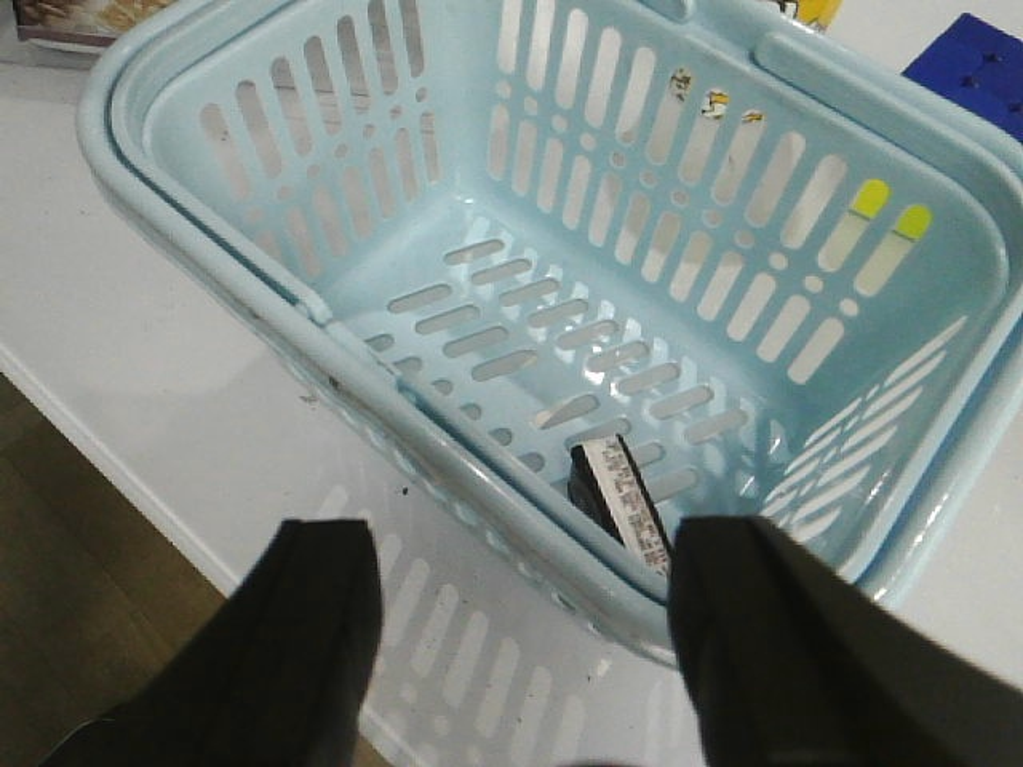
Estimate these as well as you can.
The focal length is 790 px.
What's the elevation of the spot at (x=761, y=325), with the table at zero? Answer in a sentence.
Relative to the table, the height of the spot at (x=761, y=325) is 51 mm.
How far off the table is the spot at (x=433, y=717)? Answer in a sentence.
The spot at (x=433, y=717) is 0 mm above the table.
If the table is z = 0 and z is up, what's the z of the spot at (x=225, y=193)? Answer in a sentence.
The spot at (x=225, y=193) is 120 mm above the table.
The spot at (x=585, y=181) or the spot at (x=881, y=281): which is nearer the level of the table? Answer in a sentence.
The one that's lower is the spot at (x=585, y=181).
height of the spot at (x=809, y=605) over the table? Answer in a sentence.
The spot at (x=809, y=605) is 299 mm above the table.
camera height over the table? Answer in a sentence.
The lens's height over the table is 388 mm.
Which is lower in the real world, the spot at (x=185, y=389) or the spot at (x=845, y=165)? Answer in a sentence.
The one that's lower is the spot at (x=185, y=389).
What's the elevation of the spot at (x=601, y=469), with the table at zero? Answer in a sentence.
The spot at (x=601, y=469) is 63 mm above the table.
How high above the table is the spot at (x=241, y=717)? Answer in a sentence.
The spot at (x=241, y=717) is 305 mm above the table.
